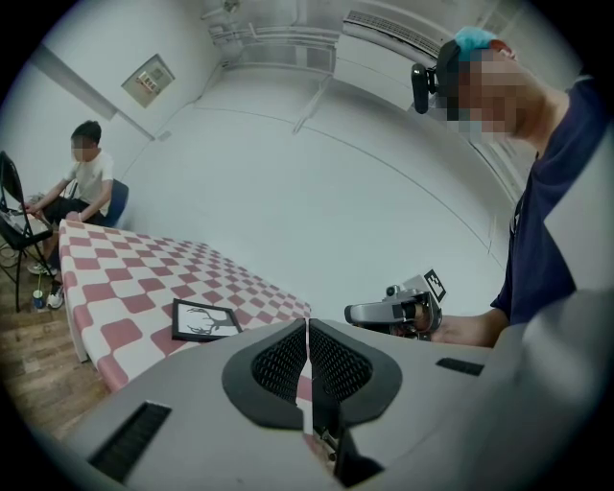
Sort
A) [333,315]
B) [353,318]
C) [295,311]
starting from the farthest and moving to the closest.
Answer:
[333,315]
[295,311]
[353,318]

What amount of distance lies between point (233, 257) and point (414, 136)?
6.964 feet

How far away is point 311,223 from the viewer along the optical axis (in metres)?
1.059

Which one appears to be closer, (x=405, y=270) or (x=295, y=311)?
(x=295, y=311)

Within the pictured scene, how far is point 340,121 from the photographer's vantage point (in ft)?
3.679

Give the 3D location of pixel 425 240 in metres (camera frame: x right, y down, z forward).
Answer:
(1.014, -0.056, 1.022)

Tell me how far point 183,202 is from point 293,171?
3.476 ft

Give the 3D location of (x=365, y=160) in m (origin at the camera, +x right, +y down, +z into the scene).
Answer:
(0.508, -0.739, 1.082)

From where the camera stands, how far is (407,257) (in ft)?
3.340

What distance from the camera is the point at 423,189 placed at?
3.451 ft

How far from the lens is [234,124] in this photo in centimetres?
115.2

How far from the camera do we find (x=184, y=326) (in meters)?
0.267

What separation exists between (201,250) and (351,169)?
1291 mm

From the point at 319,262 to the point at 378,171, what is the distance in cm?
91.4

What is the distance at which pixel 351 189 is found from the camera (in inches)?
42.02

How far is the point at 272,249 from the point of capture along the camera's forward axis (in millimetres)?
1054

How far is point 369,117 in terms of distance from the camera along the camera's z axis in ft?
3.677

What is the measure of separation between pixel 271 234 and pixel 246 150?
0.840 metres

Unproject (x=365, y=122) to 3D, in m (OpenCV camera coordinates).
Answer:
(0.590, -1.238, 1.115)

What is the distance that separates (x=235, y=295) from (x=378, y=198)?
117.3cm

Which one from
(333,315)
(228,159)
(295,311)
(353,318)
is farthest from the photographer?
(228,159)

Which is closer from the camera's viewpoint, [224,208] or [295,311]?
[295,311]
